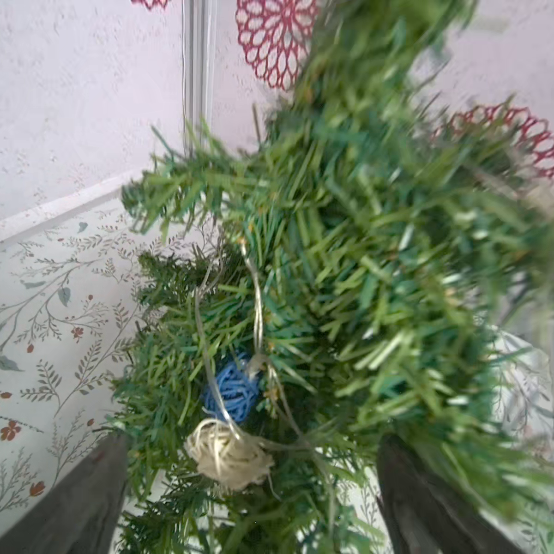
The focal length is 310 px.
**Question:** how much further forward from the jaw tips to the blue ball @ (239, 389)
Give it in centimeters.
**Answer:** 2.5

